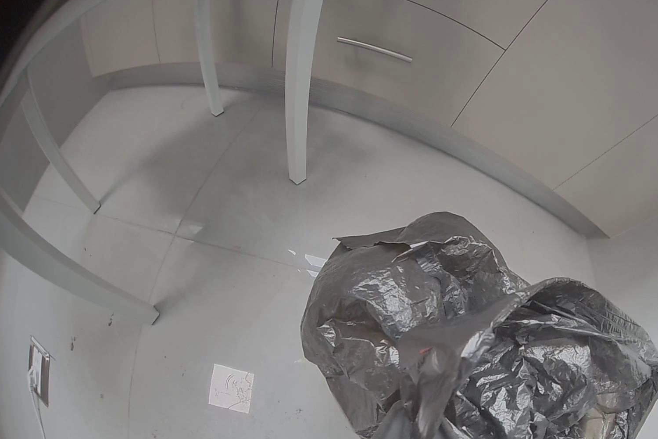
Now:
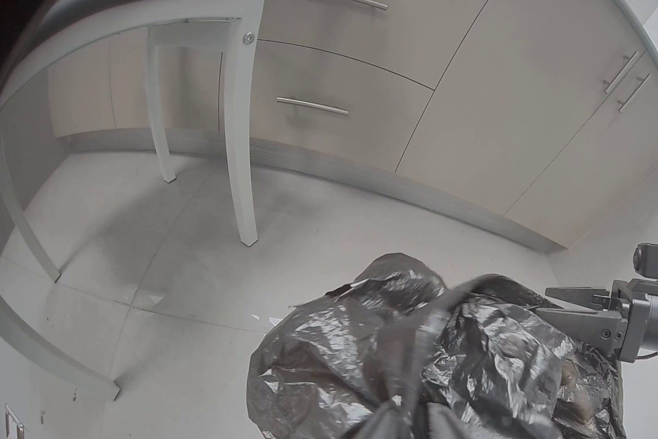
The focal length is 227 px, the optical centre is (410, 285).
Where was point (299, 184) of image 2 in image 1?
[351, 127]
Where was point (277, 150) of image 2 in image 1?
[332, 90]
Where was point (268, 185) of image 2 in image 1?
[320, 125]
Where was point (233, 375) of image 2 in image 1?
[272, 305]
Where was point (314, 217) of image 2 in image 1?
[363, 162]
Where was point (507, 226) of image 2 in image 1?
[554, 201]
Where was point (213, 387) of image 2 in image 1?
[252, 315]
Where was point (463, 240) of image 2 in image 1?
[508, 207]
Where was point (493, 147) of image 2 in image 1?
[557, 119]
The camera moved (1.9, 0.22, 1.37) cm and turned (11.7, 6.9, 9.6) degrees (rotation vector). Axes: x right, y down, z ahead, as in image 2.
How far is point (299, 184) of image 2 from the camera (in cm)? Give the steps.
Match in image 1: (351, 127)
Lens distortion: too large to triangulate
Estimated depth ≈ 54.2 cm
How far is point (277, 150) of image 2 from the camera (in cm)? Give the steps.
Match in image 1: (332, 90)
Lens distortion: too large to triangulate
Estimated depth ≈ 49.0 cm
